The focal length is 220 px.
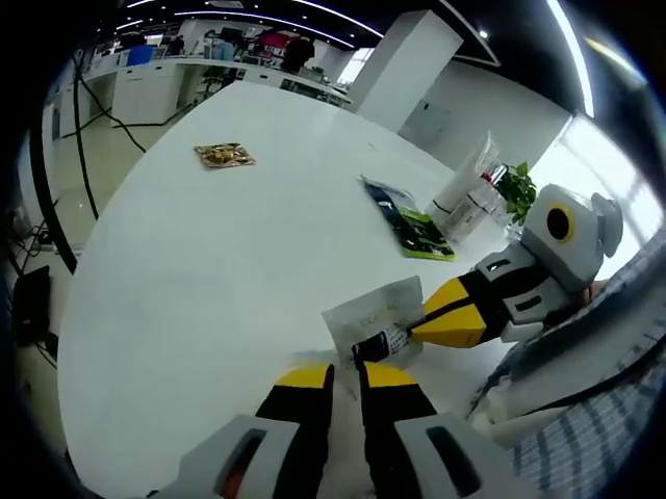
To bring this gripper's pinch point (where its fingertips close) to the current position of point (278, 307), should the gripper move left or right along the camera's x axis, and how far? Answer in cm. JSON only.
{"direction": "left", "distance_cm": 3.5}

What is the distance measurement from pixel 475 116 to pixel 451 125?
414mm

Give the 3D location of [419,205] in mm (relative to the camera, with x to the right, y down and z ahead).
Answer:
(136, -102, 364)

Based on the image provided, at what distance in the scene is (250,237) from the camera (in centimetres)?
14.6

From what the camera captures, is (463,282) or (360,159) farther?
(360,159)

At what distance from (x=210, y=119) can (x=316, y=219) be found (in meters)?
0.27

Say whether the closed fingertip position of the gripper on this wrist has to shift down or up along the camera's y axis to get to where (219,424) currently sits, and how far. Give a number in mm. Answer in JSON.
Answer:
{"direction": "down", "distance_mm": 22}

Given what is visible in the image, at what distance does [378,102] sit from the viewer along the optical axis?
85.42 inches

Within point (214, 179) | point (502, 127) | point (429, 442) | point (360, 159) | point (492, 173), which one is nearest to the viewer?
point (429, 442)

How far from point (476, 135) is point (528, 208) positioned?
2041 millimetres

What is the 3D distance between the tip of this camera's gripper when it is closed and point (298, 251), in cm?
7.5

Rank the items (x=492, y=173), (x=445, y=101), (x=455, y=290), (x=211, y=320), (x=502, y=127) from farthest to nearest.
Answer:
(x=445, y=101) > (x=502, y=127) > (x=492, y=173) > (x=455, y=290) > (x=211, y=320)

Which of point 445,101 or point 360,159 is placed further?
point 445,101

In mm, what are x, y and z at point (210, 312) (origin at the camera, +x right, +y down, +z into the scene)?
(-70, 26, 100)

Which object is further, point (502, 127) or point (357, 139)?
point (502, 127)

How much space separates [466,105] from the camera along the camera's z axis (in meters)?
2.16

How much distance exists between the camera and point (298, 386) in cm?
8.3

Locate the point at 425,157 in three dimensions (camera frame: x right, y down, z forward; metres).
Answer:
(0.392, -0.503, 0.909)

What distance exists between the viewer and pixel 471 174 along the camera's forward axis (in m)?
0.28

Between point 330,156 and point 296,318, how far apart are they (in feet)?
0.93

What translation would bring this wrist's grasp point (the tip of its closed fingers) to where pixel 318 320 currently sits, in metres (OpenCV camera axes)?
(-0.012, -0.015, 0.006)

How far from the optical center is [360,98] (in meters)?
2.19

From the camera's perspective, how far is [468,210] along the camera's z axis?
0.30 meters

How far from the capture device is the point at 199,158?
174 mm

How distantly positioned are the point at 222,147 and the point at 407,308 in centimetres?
25.7

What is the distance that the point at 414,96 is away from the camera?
2144 millimetres

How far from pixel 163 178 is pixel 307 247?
5.88 inches
